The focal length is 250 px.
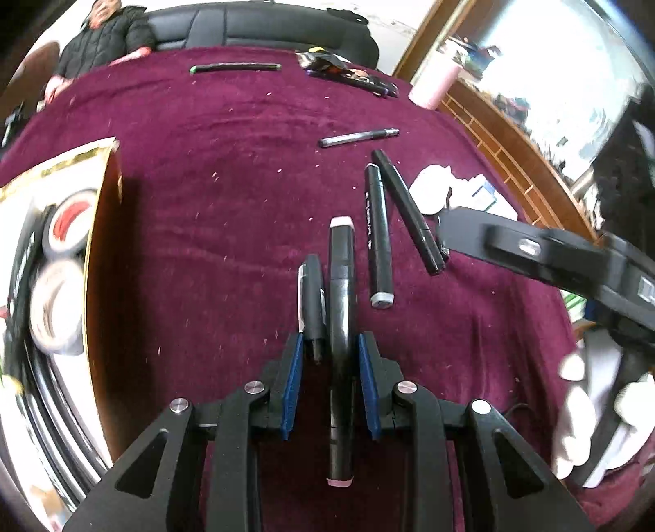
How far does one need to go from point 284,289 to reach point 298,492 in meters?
0.119

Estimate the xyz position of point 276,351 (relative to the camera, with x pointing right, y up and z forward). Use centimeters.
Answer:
(-2.8, -4.0, 13.0)

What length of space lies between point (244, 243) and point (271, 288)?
0.035 m

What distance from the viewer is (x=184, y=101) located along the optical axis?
0.666 ft

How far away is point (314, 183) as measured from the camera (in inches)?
7.77

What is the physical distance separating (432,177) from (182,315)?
237 millimetres

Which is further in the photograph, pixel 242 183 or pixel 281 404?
pixel 242 183

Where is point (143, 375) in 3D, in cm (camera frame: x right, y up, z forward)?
(-9.7, -5.1, 9.8)

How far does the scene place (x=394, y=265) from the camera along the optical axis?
0.607 feet

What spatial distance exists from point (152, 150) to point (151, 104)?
4.36 inches

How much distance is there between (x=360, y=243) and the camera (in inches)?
7.25

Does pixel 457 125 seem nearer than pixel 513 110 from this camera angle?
Yes

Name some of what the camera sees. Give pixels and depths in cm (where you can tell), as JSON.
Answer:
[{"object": "gold-rimmed box", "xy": [102, 245]}, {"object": "shorter black pen", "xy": [311, 299], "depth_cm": 13.0}]

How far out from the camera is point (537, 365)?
0.651 ft

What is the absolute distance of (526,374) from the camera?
0.186 metres

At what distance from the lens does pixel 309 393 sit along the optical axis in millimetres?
125

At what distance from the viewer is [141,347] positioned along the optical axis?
0.103 meters
